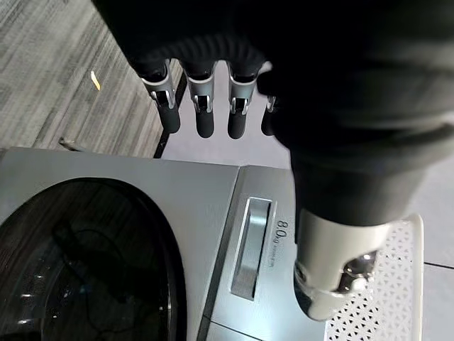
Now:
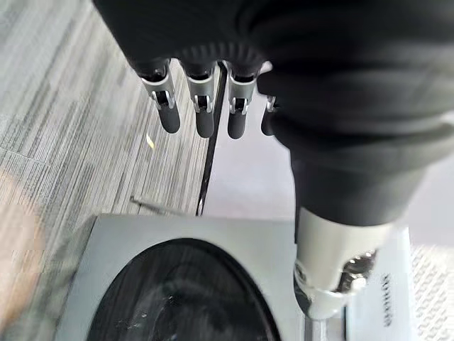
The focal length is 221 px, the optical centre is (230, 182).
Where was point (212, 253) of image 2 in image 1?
[131, 196]
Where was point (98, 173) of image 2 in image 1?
[18, 100]
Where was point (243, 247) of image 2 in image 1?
[170, 192]
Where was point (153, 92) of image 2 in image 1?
on the gripper
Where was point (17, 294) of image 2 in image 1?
out of view
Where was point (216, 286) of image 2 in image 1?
[127, 232]
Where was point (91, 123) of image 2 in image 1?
[16, 36]
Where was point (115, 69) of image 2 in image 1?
out of view
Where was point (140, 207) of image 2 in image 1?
[72, 153]
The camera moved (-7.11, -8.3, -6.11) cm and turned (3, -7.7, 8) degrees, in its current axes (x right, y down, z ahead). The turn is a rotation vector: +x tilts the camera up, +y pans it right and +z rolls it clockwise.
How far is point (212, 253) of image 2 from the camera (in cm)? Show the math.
Same point in image 1: (131, 196)
Lens distortion: small
Without the rotation = (131, 196) rotated by (-3, 7.7, -8) degrees = (168, 218)
Parallax in x = 168 - 212 = -44 px
Pixels from centre = 168 - 230 = -62 px
Depth = (focal length * move right - pixels from centre * move ahead) / parallax = (221 * (-7.11) - (-62) * (-6.11)) / (-44) = (-1571.31 - 378.82) / (-44) = -1950.13 / (-44) = 44.3 cm
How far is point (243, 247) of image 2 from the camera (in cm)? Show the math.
Same point in image 1: (170, 192)
Lens distortion: small
Without the rotation = (170, 192) rotated by (-3, 7.7, -8) degrees = (203, 209)
Parallax in x = 203 - 243 = -40 px
Pixels from centre = 203 - 230 = -27 px
Depth = (focal length * move right - pixels from centre * move ahead) / parallax = (221 * (-7.11) - (-27) * (-6.11)) / (-40) = (-1571.31 - 164.97) / (-40) = -1736.28 / (-40) = 43.4 cm
